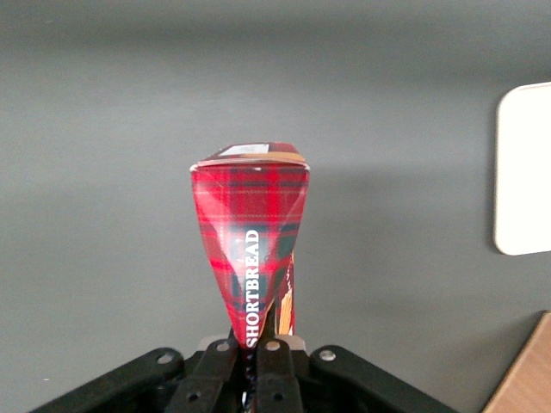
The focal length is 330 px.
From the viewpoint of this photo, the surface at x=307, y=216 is 53 cm away.
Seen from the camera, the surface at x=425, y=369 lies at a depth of 61 cm.
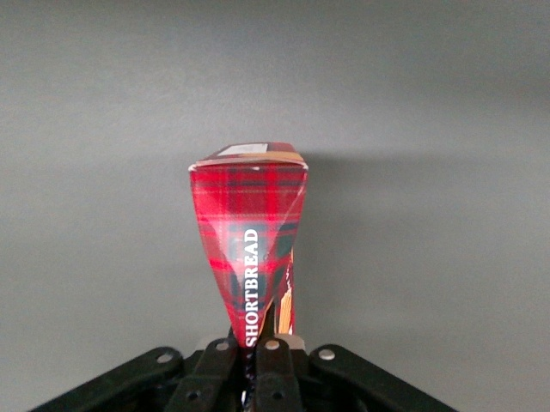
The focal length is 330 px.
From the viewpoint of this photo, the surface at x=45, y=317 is 36 cm away.
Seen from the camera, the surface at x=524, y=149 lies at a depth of 31 cm.
